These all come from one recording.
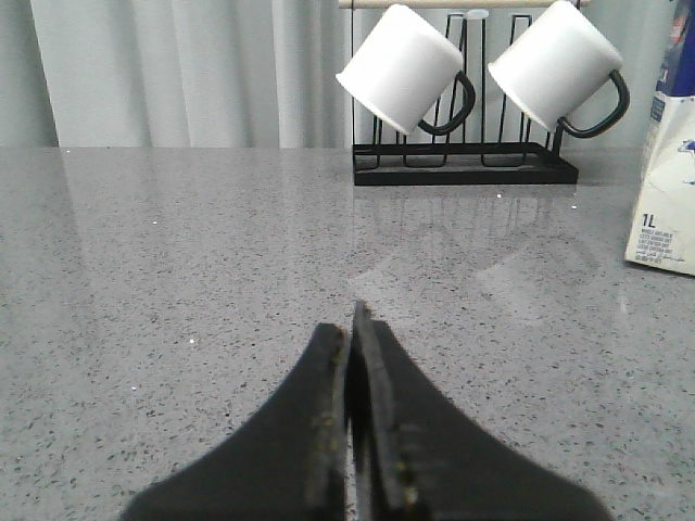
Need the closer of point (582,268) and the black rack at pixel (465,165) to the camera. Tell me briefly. That would be point (582,268).
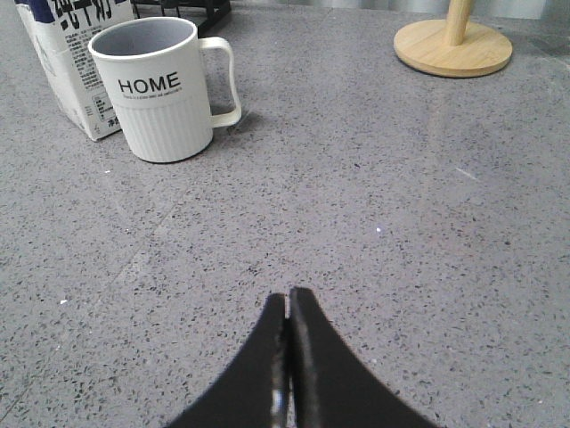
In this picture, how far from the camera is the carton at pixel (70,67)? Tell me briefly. Depth: 0.350m.
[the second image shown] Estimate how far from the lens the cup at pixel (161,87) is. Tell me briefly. Maybe 0.322m.
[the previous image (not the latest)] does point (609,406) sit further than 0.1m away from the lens yep
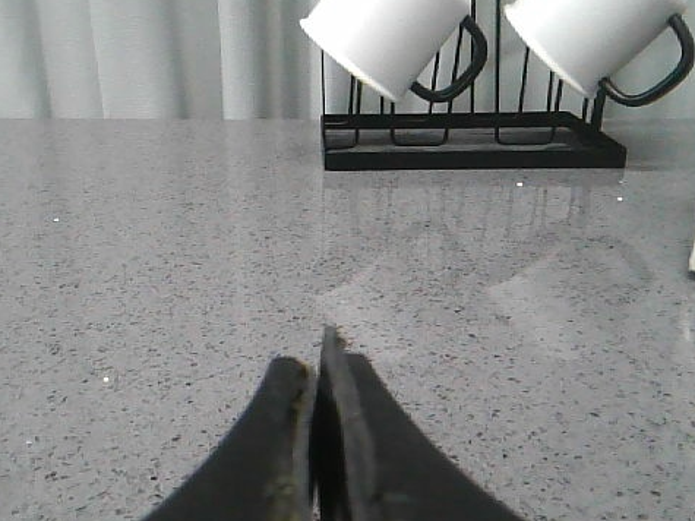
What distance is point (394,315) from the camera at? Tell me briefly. 0.339m or so.
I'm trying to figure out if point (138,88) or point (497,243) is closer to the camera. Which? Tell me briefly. Point (497,243) is closer.
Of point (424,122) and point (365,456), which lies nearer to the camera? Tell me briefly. Point (365,456) is closest.
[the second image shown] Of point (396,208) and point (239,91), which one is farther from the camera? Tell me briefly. I think point (239,91).
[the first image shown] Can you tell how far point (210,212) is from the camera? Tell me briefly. Approximately 0.477m.
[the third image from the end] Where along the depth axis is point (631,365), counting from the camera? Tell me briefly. The camera is 0.267m from point (631,365).
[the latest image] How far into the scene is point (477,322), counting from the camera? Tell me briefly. About 0.333m from the camera.
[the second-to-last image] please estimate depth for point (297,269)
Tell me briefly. 0.275m or so.
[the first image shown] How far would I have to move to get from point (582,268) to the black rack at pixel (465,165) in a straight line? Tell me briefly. It's about 0.238m.
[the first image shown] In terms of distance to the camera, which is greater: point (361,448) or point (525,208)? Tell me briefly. Point (525,208) sits farther back.
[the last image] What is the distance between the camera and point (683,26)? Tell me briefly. About 0.488m from the camera.
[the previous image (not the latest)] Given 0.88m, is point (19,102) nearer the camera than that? yep
